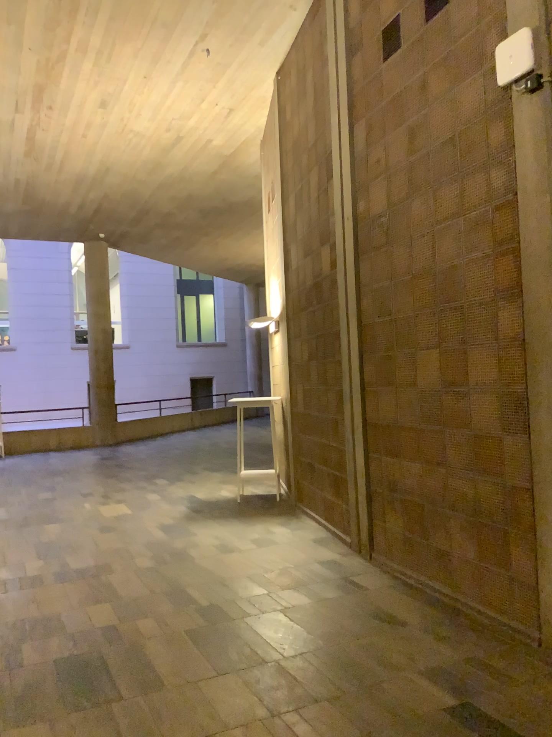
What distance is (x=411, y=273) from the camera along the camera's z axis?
4.10 meters

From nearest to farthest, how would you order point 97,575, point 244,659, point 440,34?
1. point 244,659
2. point 440,34
3. point 97,575

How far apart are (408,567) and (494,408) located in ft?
4.69

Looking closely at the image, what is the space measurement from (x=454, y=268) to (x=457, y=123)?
0.83 metres

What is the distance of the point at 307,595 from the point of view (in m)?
3.93

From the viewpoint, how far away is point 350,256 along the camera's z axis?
16.1ft

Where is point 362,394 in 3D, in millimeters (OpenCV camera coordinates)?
(681, 264, 4766)

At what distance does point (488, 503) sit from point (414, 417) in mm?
837

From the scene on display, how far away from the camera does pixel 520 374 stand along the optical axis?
3217 millimetres

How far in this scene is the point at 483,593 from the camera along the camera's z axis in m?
3.49

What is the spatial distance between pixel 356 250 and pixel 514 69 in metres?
2.01

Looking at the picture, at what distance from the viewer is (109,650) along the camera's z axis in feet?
10.6

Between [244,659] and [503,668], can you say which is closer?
[503,668]

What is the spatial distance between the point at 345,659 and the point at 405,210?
278 cm

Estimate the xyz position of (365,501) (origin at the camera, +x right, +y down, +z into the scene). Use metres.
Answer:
(0.70, 1.09, 4.76)

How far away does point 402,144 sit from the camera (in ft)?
13.6

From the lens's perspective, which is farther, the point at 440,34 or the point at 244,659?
the point at 440,34

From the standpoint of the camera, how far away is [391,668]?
2941 millimetres

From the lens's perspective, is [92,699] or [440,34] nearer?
[92,699]

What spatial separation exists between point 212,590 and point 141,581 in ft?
1.85

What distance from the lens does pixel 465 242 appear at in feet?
11.7

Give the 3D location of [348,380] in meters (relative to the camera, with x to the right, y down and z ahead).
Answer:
(0.59, 0.16, 4.95)

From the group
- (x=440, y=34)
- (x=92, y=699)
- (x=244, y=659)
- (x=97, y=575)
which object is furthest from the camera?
(x=97, y=575)
